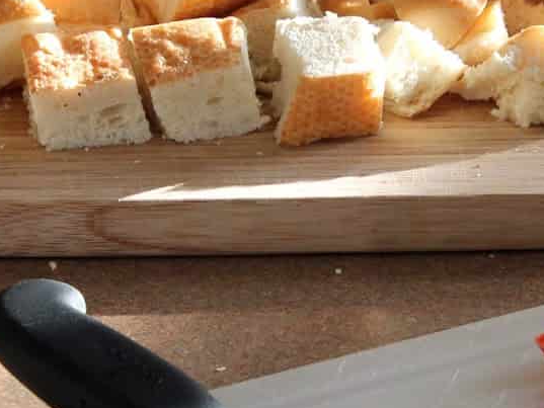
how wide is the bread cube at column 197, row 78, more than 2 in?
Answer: nope
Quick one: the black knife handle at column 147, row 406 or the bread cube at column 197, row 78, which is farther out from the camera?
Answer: the bread cube
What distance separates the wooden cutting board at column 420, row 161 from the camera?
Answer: 32.9 in
